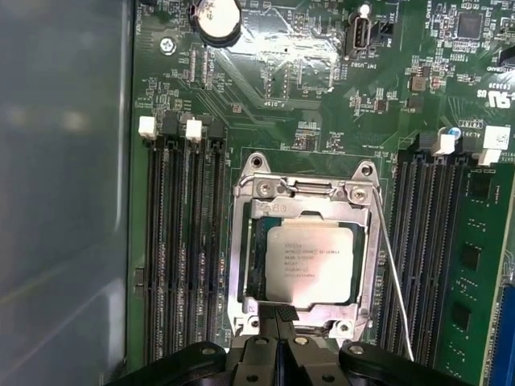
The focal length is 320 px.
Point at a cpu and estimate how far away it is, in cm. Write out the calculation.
Location: (310, 264)
Opposite edges: (305, 309), (312, 223)
Apparent size = √((312 - 305)² + (309 - 223)²) = 86 px
Actual size ≈ 4.5 cm
Depth = focal length · actual size / apparent size = 320 · 4.5 / 86 = 16.7 cm
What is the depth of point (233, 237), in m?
0.164
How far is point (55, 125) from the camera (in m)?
0.101
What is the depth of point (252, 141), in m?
0.161
